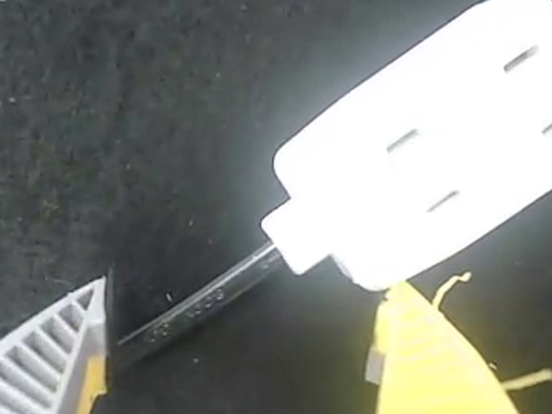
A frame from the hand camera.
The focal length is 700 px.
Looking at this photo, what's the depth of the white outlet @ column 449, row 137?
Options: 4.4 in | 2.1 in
4.4 in
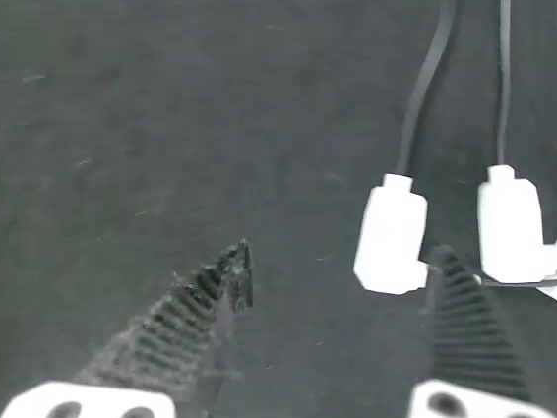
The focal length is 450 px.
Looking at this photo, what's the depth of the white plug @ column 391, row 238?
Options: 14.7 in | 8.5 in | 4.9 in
8.5 in
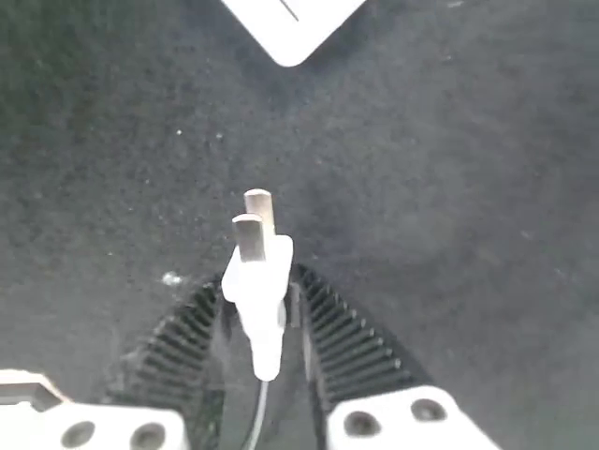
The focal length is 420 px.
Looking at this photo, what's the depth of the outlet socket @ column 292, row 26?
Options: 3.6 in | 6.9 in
3.6 in
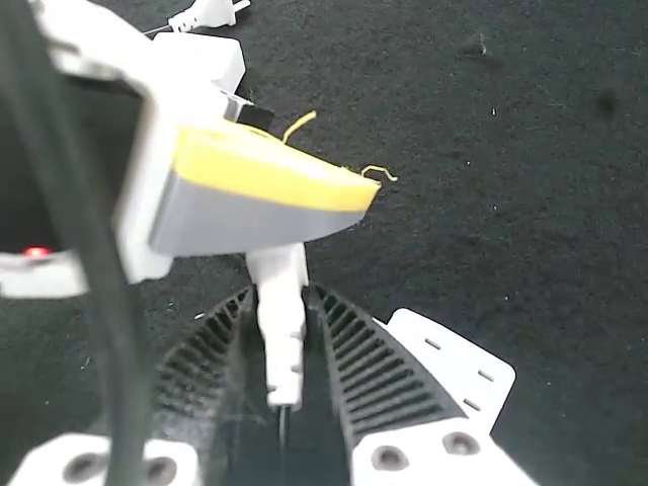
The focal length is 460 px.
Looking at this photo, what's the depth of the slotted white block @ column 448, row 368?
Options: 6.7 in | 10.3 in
6.7 in
